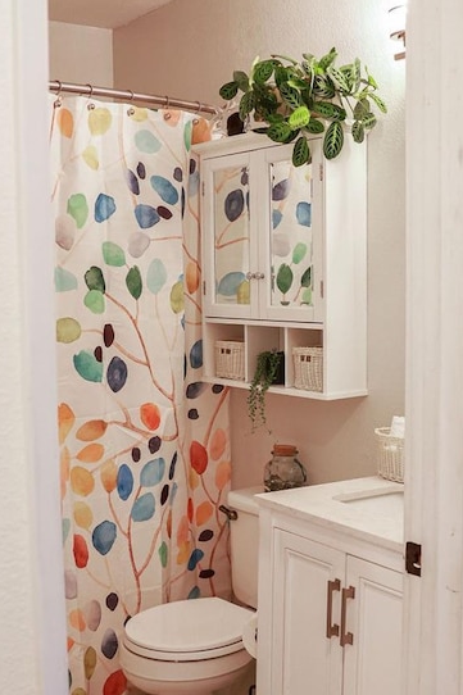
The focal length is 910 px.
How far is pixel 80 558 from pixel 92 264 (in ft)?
2.99

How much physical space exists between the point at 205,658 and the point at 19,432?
1633 millimetres

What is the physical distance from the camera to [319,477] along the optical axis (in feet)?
9.26

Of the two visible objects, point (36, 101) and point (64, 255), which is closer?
point (36, 101)

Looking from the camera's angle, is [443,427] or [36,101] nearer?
[36,101]

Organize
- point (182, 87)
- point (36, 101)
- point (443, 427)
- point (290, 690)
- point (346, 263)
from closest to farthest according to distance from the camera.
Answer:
1. point (36, 101)
2. point (443, 427)
3. point (290, 690)
4. point (346, 263)
5. point (182, 87)

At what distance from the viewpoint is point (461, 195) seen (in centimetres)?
148

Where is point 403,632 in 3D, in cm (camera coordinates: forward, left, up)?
(163, -31, -51)

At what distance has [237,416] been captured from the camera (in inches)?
125

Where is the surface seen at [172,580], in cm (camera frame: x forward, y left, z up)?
(304, 20, -78)

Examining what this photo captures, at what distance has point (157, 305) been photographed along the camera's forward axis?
2.93 meters

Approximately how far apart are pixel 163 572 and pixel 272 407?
0.66 m

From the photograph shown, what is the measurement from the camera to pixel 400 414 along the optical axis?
8.23 ft

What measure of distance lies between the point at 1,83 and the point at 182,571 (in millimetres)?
2304

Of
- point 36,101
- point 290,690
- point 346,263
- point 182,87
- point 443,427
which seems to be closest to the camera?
point 36,101

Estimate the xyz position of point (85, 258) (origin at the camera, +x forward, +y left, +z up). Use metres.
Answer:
(2.77, 0.45, 0.27)

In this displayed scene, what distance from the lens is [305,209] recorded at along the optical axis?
8.45ft

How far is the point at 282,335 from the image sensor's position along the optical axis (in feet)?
9.40

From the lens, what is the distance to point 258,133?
2.67m

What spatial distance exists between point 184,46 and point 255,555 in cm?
181

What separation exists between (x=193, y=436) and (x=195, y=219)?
28.6 inches

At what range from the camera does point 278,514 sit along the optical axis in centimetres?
217

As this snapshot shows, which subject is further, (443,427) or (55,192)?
(55,192)
